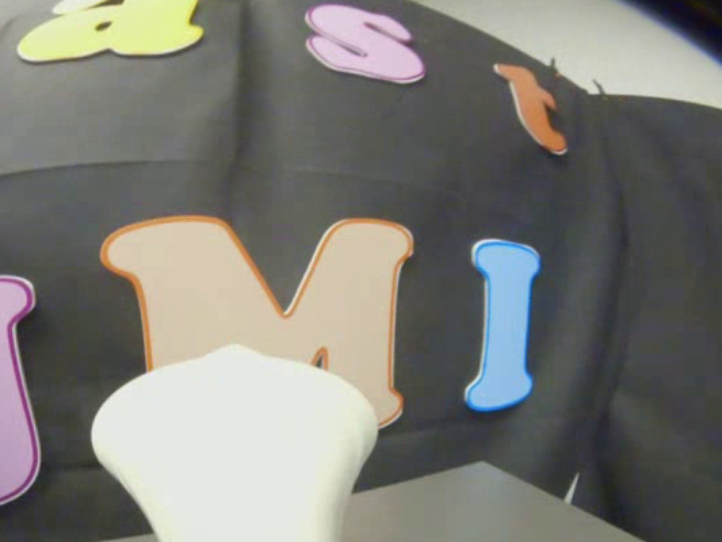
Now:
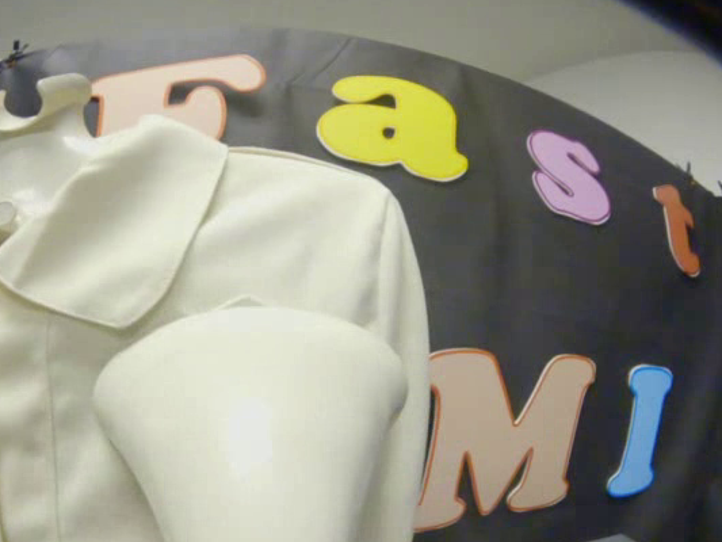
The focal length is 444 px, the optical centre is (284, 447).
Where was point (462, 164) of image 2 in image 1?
[195, 34]
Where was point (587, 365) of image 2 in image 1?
[397, 232]
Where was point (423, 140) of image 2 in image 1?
[147, 23]
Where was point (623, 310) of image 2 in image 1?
[451, 174]
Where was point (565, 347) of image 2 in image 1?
[358, 210]
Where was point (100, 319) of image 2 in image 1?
out of view
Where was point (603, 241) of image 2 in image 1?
[414, 101]
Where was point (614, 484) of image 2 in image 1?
[475, 394]
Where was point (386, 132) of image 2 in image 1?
[101, 26]
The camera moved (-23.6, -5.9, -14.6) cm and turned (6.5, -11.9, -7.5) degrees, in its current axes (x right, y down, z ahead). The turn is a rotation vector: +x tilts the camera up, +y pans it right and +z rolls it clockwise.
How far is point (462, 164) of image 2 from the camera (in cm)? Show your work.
In image 1: (195, 34)
Lens distortion: too large to triangulate
Estimated depth ≈ 49.9 cm
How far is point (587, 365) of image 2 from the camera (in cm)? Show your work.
In image 1: (397, 232)
Lens distortion: too large to triangulate
Estimated depth ≈ 60.5 cm
